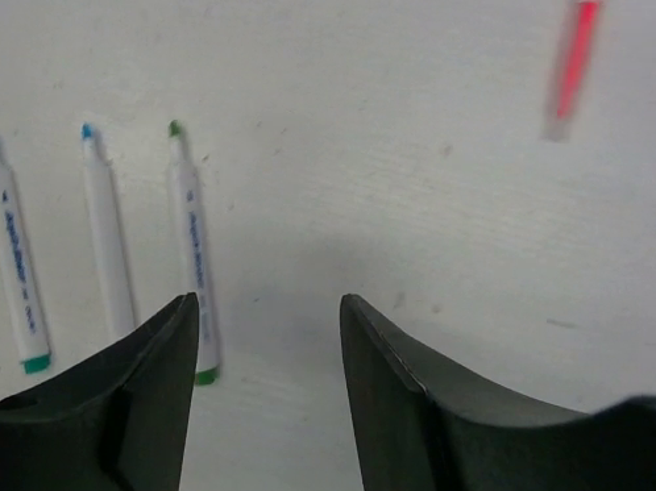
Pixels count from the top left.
Give the along-axis distance from the fingertip plane to the thin white pen barrel located at (108, 248). Report lengths in inches. ~2.2 inches.
Say whether the arm needs to shift left or right to align with the thin white pen barrel located at (108, 248). Left.
